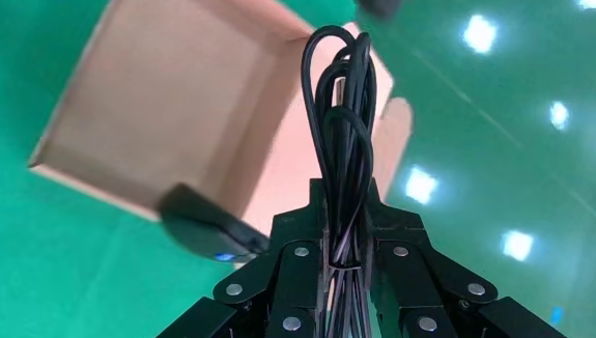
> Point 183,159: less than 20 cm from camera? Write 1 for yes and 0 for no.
0
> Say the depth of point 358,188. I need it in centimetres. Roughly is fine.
Approximately 14 cm.
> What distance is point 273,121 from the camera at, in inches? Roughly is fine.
Approximately 18 in.
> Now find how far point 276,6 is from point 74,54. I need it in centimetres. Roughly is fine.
Approximately 19 cm.
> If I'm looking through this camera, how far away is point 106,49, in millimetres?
Approximately 403 mm.
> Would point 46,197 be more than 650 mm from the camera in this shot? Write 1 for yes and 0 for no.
0
